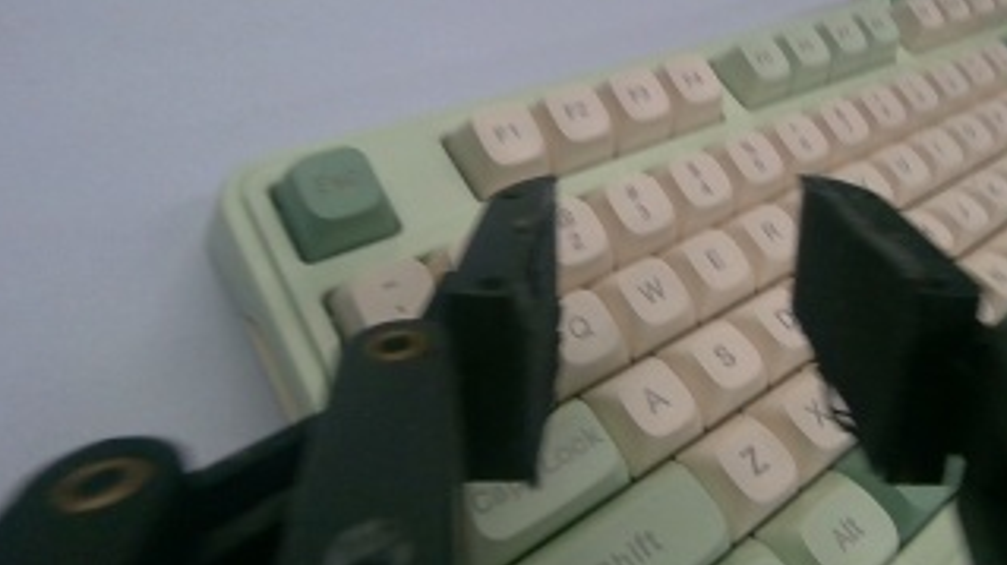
(1) If this photo were cropped to just its left half, would most of the keyboard at (970, 89) survive the crop?
Solution: no
(2) A hand reaching in from which edge of the photo is less likely to knock the keyboard at (970, 89), left or right?
Solution: left
(3) If this photo were printed on thin paper and viewed from the printed side, on which side would the green Esc key at (333, 203) be: left or right?
Solution: left
